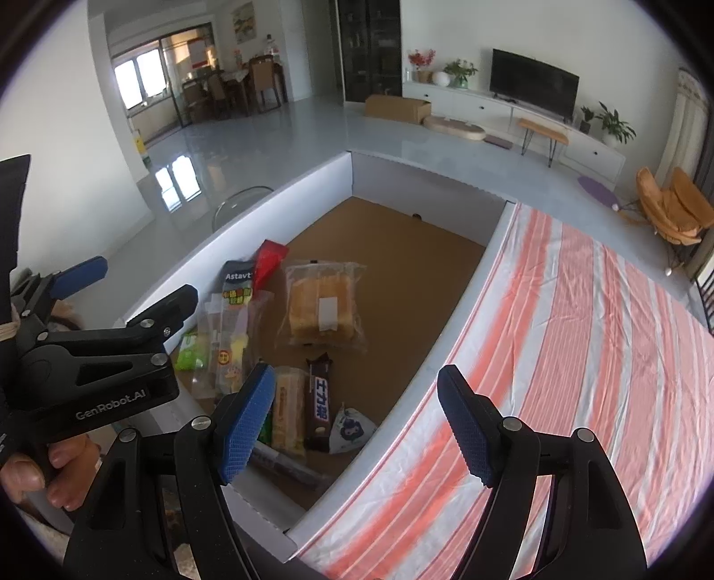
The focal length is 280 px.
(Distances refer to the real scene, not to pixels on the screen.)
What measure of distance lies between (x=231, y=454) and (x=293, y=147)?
8.503 feet

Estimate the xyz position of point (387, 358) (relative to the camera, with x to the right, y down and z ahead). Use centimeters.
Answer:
(3.7, 7.0, 30.4)

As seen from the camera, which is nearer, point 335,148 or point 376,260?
point 376,260

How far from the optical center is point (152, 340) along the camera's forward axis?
0.107 m

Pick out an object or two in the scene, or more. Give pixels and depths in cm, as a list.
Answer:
- green packet [190,352]: 27.4 cm
- brown chocolate bar [319,406]: 25.9 cm
- white-walled cardboard box [268,201]: 36.2 cm
- red-and-white striped tablecloth [579,357]: 29.3 cm
- bagged bread loaf [322,307]: 27.9 cm
- small white-and-blue packet [352,428]: 25.2 cm

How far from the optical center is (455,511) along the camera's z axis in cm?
20.2

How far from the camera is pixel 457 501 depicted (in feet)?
0.689

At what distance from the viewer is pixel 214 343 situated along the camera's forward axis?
0.268 meters

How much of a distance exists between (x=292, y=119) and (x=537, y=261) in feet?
10.882

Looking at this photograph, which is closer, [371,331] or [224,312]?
[224,312]

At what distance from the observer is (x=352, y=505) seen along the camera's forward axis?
0.711ft

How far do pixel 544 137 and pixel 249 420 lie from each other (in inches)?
119.07

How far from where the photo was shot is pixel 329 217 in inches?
18.37

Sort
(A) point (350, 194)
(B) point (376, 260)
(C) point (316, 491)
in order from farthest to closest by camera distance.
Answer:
1. (A) point (350, 194)
2. (B) point (376, 260)
3. (C) point (316, 491)

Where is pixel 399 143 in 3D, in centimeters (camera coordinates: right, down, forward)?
(38.5, -129.4, 208.0)

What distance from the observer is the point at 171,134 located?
323.1cm

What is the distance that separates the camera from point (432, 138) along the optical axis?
2158mm

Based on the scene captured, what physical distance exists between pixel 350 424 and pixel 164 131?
505.2 cm
